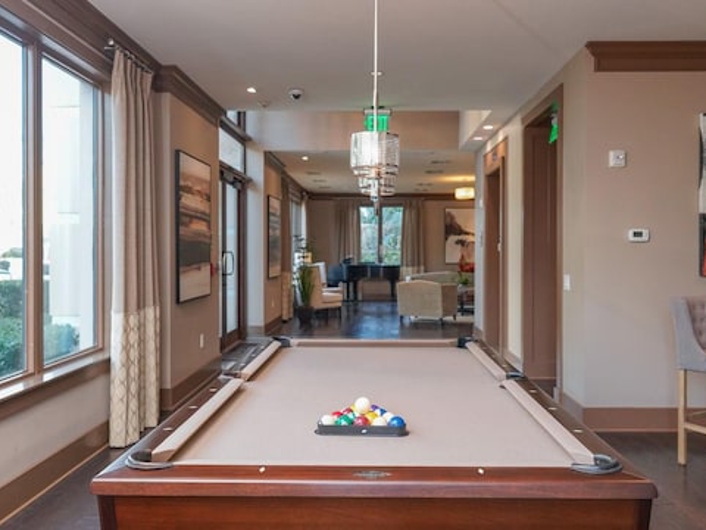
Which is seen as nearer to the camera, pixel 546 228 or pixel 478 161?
pixel 546 228

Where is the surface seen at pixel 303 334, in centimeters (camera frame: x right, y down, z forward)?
(-70, 99, 855)

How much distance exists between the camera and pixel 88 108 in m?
4.00

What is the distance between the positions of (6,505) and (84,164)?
6.94ft

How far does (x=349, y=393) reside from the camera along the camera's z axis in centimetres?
227

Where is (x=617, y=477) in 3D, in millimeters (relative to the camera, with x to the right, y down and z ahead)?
(619, 498, 1421)

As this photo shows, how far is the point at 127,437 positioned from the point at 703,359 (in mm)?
3557

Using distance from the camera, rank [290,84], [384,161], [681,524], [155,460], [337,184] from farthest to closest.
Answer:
[337,184], [290,84], [681,524], [384,161], [155,460]

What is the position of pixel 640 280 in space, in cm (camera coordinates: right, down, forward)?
(199, 11, 419)

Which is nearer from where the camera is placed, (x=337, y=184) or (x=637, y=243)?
(x=637, y=243)

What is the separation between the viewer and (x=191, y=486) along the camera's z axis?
141 cm

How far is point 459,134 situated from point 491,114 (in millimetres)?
2123

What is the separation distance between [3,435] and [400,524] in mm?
2266

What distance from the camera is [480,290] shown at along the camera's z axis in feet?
25.7

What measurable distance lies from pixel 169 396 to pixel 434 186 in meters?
9.86

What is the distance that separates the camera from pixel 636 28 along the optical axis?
381 centimetres

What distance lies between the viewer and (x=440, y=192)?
1465 cm

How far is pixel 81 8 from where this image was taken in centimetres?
343

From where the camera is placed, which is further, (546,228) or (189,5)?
(546,228)

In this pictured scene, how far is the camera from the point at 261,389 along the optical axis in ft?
7.73

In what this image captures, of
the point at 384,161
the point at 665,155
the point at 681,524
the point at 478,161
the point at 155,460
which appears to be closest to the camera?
the point at 155,460

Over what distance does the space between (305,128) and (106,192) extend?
4.74 metres

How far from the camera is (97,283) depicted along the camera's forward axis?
407 centimetres
